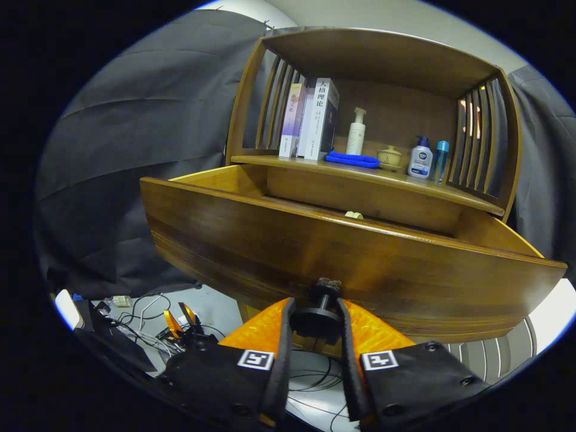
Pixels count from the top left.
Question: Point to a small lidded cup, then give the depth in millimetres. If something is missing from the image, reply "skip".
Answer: <389, 157>, 456 millimetres

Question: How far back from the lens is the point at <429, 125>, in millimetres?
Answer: Somewhere near 441 millimetres.

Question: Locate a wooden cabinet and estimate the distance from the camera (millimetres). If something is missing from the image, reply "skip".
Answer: <375, 119>, 516 millimetres

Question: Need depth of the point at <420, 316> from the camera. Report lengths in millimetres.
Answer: It's about 113 millimetres away.

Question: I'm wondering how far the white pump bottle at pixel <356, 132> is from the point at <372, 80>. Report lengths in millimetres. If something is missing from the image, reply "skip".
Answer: Roughly 288 millimetres.

